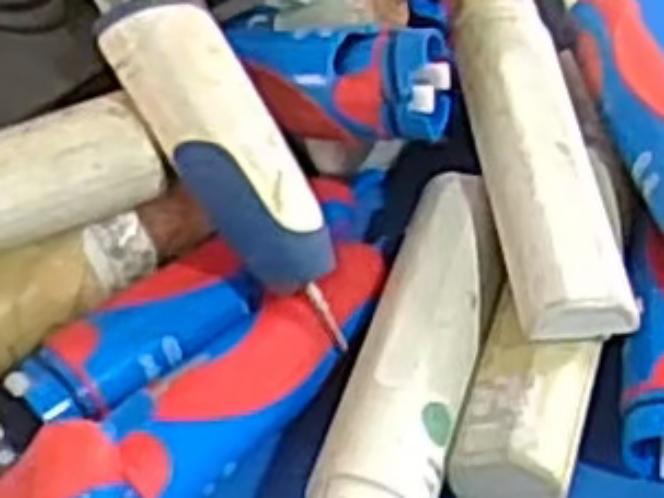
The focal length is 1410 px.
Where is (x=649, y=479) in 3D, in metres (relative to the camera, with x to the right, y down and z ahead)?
(0.093, 0.068, 0.414)

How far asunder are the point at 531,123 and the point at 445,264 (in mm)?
52

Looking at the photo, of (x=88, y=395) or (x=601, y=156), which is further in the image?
(x=601, y=156)

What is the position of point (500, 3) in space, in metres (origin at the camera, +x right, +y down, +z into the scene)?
(0.058, -0.084, 0.476)

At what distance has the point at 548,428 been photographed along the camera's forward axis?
1.297ft

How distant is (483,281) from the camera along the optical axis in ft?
1.417

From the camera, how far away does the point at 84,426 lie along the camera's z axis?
1.222 feet

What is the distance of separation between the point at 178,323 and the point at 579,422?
12.3 centimetres

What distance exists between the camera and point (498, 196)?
436mm

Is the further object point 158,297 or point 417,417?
point 158,297

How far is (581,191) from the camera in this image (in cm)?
42.6

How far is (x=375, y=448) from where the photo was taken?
0.393m

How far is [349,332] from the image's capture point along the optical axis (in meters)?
0.432

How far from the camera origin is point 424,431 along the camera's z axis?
1.302 ft

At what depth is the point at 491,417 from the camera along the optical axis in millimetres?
397

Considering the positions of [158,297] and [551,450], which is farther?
[158,297]

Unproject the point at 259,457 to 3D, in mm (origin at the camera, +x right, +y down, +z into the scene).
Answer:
(-21, 60, 417)

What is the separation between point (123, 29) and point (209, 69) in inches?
1.09

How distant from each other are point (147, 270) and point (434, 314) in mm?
95

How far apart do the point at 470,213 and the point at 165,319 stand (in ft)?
0.326

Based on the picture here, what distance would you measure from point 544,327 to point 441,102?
8.0cm
